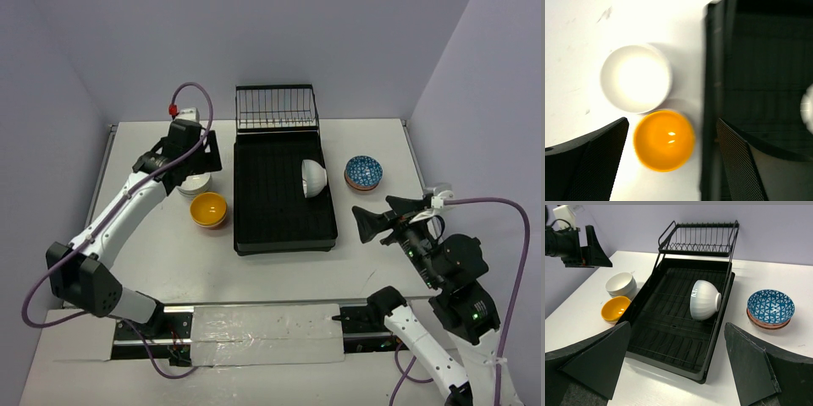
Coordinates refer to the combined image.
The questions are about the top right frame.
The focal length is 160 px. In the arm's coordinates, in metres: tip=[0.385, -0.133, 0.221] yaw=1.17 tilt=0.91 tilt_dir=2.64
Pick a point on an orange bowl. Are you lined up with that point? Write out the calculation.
Orange bowl: at (664, 140)
Going straight down, the gripper lands at: (665, 113)
Offset right in the picture ≈ -0.001 m
Offset up in the picture ≈ -0.057 m
Picture right, in the arm's axes = (cos(yaw), sin(yaw)) = (cos(1.17), sin(1.17)) = (0.390, 0.921)
Picture up, in the arm's axes = (-sin(yaw), cos(yaw)) = (-0.921, 0.390)
Move = offset right * picture right + offset up * picture up = -0.001 * (0.390, 0.921) + (-0.057) * (-0.921, 0.390) = (0.052, -0.023) m
New position = tip + move = (0.385, -0.133) + (0.052, -0.023) = (0.437, -0.156) m
Length of the move = sqrt(0.052^2 + (-0.023)^2) = 0.057 m
Lined up (within 0.02 m)? 0.057 >= 0.02, so no
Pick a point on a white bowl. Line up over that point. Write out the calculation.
White bowl: at (636, 78)
Going straight down, the gripper lands at: (665, 113)
Offset right in the picture ≈ -0.062 m
Offset up in the picture ≈ 0.072 m
Picture right, in the arm's axes = (cos(yaw), sin(yaw)) = (cos(1.17), sin(1.17)) = (0.390, 0.921)
Picture up, in the arm's axes = (-sin(yaw), cos(yaw)) = (-0.921, 0.390)
Move = offset right * picture right + offset up * picture up = -0.062 * (0.390, 0.921) + 0.072 * (-0.921, 0.390) = (-0.090, -0.029) m
New position = tip + move = (0.385, -0.133) + (-0.090, -0.029) = (0.295, -0.162) m
Length of the move = sqrt((-0.090)^2 + (-0.029)^2) = 0.095 m
Lined up already (within 0.02 m)? 0.095 >= 0.02, so no
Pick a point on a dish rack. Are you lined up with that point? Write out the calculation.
Dish rack: at (754, 84)
Going straight down, the gripper lands at: (665, 113)
Offset right in the picture ≈ 0.194 m
Offset up in the picture ≈ 0.063 m
Picture right, in the arm's axes = (cos(yaw), sin(yaw)) = (cos(1.17), sin(1.17)) = (0.390, 0.921)
Picture up, in the arm's axes = (-sin(yaw), cos(yaw)) = (-0.921, 0.390)
Move = offset right * picture right + offset up * picture up = 0.194 * (0.390, 0.921) + 0.063 * (-0.921, 0.390) = (0.018, 0.203) m
New position = tip + move = (0.385, -0.133) + (0.018, 0.203) = (0.403, 0.070) m
Length of the move = sqrt(0.018^2 + 0.203^2) = 0.204 m
Lined up (within 0.02 m)? 0.204 >= 0.02, so no
